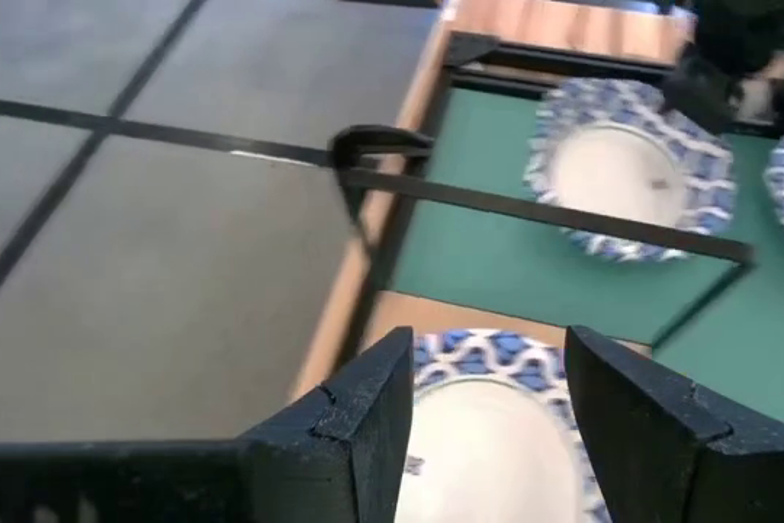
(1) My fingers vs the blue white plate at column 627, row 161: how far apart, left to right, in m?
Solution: 0.169 m right.
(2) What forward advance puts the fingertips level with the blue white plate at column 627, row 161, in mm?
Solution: About 381 mm.
